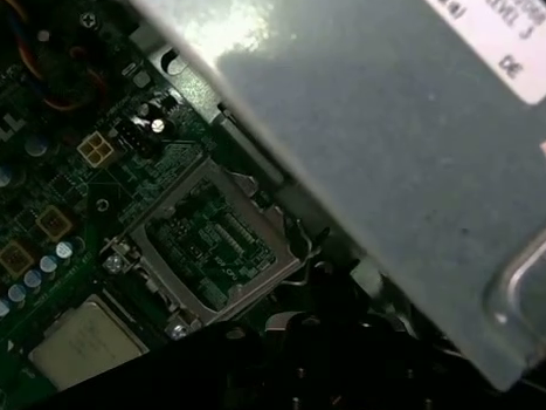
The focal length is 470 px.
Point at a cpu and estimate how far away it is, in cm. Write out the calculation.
Position in the image: (83, 340)
Edges: (53, 382), (120, 319)
Size in pixels = √((120 − 53)² + (382 − 319)²) = 92 px
Real size ≈ 3.3 cm
Distance from the camera = focal length × real size ÷ size in pixels = 470 × 3.3 ÷ 92 = 16.9 cm
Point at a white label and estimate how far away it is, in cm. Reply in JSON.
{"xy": [533, 47], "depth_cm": 4.1}
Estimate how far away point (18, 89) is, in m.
0.18
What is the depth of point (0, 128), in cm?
17.5
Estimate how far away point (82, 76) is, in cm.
17.8
